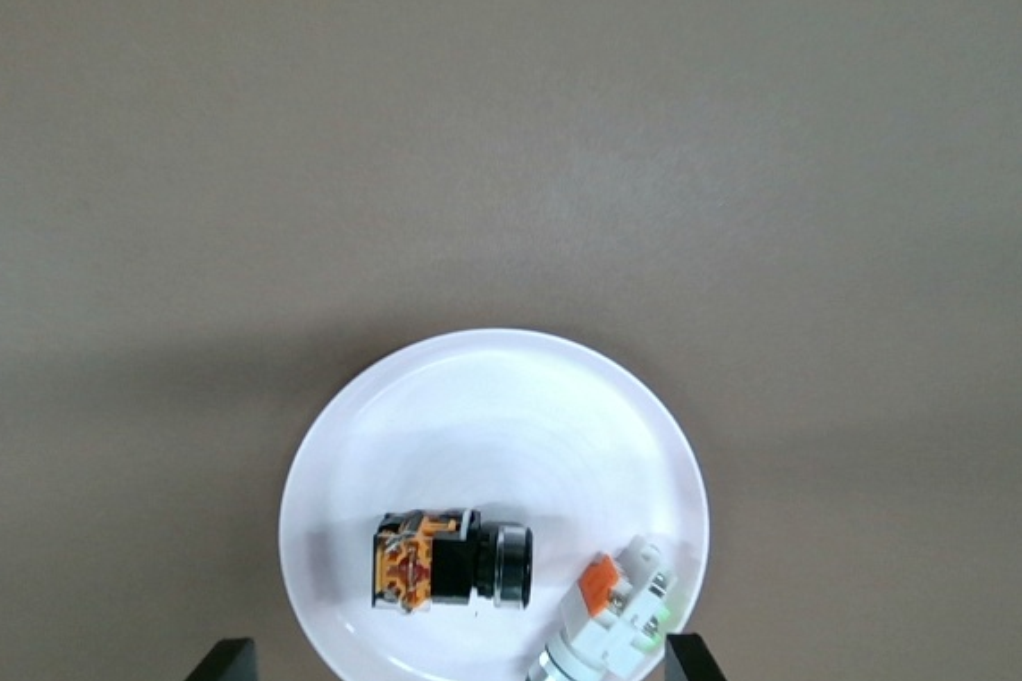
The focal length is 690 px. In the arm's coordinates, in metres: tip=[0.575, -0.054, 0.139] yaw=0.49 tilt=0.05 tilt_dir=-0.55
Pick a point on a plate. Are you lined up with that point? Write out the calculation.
Plate: pixel (483, 413)
Going straight down, the gripper lands at: (470, 478)
Error right in the image ≈ 0.007 m
Error up in the image ≈ 0.029 m
Image right, in the arm's axes = (cos(yaw), sin(yaw)) = (cos(0.49), sin(0.49)) = (0.882, 0.471)
Image up, in the arm's axes = (-sin(yaw), cos(yaw)) = (-0.471, 0.882)
Move = error right * image right + error up * image up = 0.007 * (0.882, 0.471) + 0.029 * (-0.471, 0.882) = (-0.007, 0.029) m
New position = tip + move = (0.575, -0.054) + (-0.007, 0.029) = (0.568, -0.025) m
Distance to move = sqrt((-0.007)^2 + 0.029^2) = 0.030 m
Lined up (within 0.02 m)? 0.030 >= 0.02, so no
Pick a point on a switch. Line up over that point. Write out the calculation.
Switch: pixel (445, 562)
Going straight down, the gripper lands at: (470, 478)
Error right in the image ≈ -0.010 m
Error up in the image ≈ -0.027 m
Image right, in the arm's axes = (cos(yaw), sin(yaw)) = (cos(0.49), sin(0.49)) = (0.882, 0.471)
Image up, in the arm's axes = (-sin(yaw), cos(yaw)) = (-0.471, 0.882)
Move = error right * image right + error up * image up = -0.010 * (0.882, 0.471) + (-0.027) * (-0.471, 0.882) = (0.004, -0.029) m
New position = tip + move = (0.575, -0.054) + (0.004, -0.029) = (0.579, -0.083) m
Distance to move = sqrt(0.004^2 + (-0.029)^2) = 0.029 m
Lined up before the move (within 0.02 m)? 0.029 >= 0.02, so no
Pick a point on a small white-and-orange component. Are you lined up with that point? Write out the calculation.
Small white-and-orange component: pixel (610, 626)
Going straight down, the gripper lands at: (470, 478)
Error right in the image ≈ 0.058 m
Error up in the image ≈ -0.056 m
Image right, in the arm's axes = (cos(yaw), sin(yaw)) = (cos(0.49), sin(0.49)) = (0.882, 0.471)
Image up, in the arm's axes = (-sin(yaw), cos(yaw)) = (-0.471, 0.882)
Move = error right * image right + error up * image up = 0.058 * (0.882, 0.471) + (-0.056) * (-0.471, 0.882) = (0.078, -0.022) m
New position = tip + move = (0.575, -0.054) + (0.078, -0.022) = (0.653, -0.076) m
Distance to move = sqrt(0.078^2 + (-0.022)^2) = 0.081 m
Lined up (within 0.02 m)? 0.081 >= 0.02, so no
